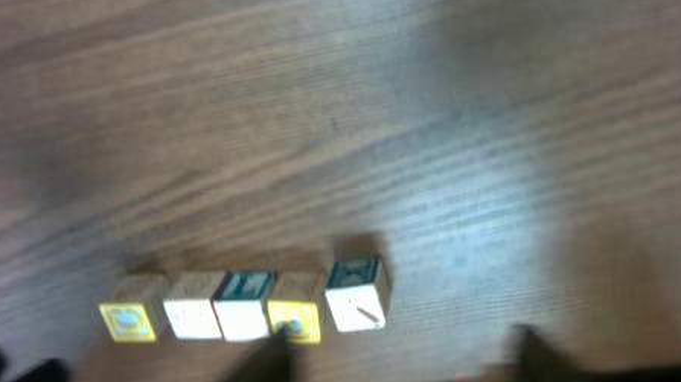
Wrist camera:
Sweeping a vertical line from the image's left edge toward its right, would it reach the yellow block located at (293, 315) before the pale block located at (188, 306)? no
Is the pale block located at (188, 306) closer to the image's right edge than to its left edge? no
